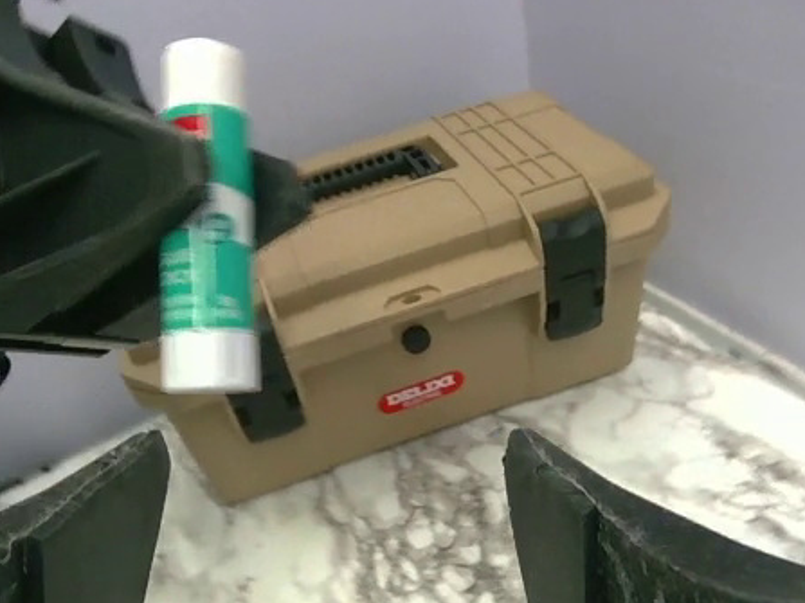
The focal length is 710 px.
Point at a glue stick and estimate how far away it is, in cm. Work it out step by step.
Location: (204, 256)
Endpoints: (202, 38), (210, 391)
Span in pixels = sqrt((210 - 202)^2 + (391 - 38)^2) = 353 px
Physical span ≈ 7.5 cm
Distance from the camera = focal length * physical span / span in pixels = 710 * 7.5 / 353 = 15.1 cm
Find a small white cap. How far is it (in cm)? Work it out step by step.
Location: (200, 67)
Endpoints: (162, 73), (244, 73)
Span in pixels = 244 - 162 = 82 px
Physical span ≈ 1.7 cm
Distance from the camera = focal length * physical span / span in pixels = 710 * 1.7 / 82 = 14.7 cm
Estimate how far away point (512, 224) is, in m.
0.54
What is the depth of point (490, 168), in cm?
58.0
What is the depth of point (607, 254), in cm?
54.2
